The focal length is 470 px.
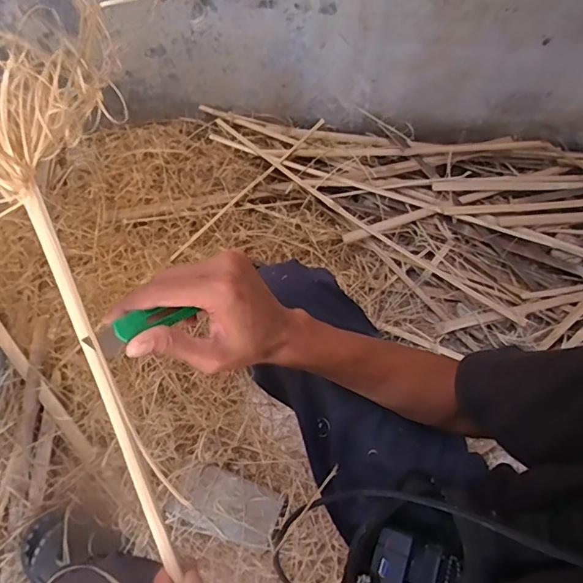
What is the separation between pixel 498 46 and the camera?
43.24 inches

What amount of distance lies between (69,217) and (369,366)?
3.322ft

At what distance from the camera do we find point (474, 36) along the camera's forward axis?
1074 millimetres

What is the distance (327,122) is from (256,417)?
79.2 centimetres

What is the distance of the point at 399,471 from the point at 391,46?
96.7 centimetres

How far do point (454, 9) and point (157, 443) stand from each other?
1.074 meters

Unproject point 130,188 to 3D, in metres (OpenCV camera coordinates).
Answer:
(-0.398, -0.254, 1.171)

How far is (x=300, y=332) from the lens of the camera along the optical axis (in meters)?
0.407

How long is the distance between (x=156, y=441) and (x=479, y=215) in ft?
2.875

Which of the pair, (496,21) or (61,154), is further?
(61,154)

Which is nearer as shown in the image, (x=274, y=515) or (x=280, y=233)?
(x=274, y=515)

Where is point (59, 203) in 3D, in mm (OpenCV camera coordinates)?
(-590, -224, 1205)

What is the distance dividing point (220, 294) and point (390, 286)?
81.4cm

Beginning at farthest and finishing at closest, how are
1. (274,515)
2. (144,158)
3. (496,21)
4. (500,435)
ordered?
(144,158), (496,21), (274,515), (500,435)

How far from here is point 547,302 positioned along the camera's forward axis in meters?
1.065

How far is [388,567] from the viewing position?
385 mm

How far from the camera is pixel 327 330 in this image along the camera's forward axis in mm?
431

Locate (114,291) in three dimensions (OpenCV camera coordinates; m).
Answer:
(-0.377, 0.001, 1.009)

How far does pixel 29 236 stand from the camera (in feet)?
3.779

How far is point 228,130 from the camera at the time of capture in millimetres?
1195

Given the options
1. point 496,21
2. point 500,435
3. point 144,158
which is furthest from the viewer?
point 144,158

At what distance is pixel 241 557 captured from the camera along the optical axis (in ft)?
2.699
